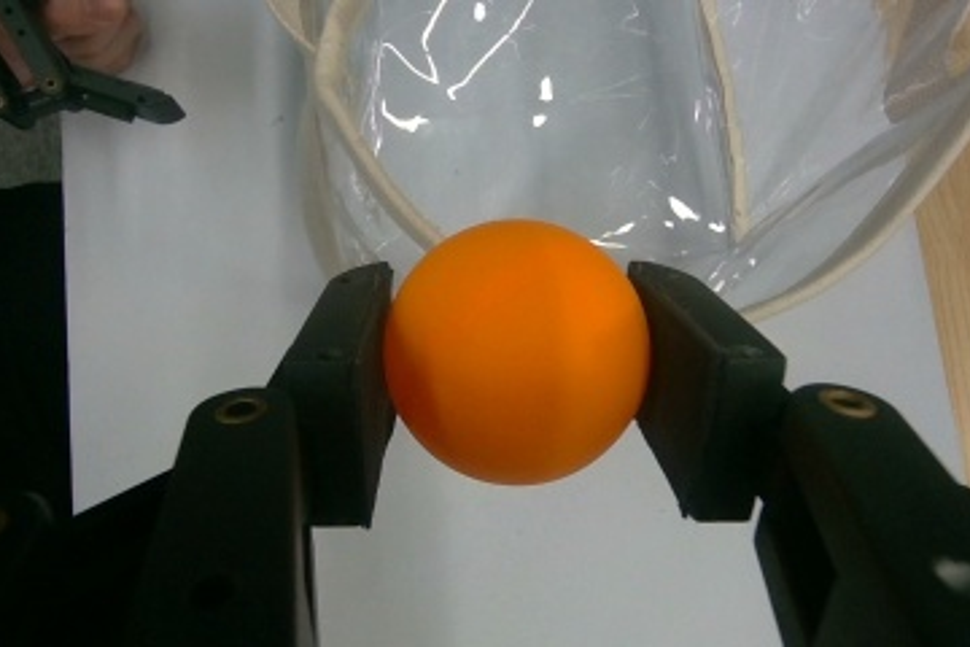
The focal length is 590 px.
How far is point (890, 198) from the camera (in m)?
0.136
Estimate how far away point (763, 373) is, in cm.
7.5
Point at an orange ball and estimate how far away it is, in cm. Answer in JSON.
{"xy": [518, 349], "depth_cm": 8.7}
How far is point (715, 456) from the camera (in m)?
0.079
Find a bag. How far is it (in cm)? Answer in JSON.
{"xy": [728, 133], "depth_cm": 34.1}
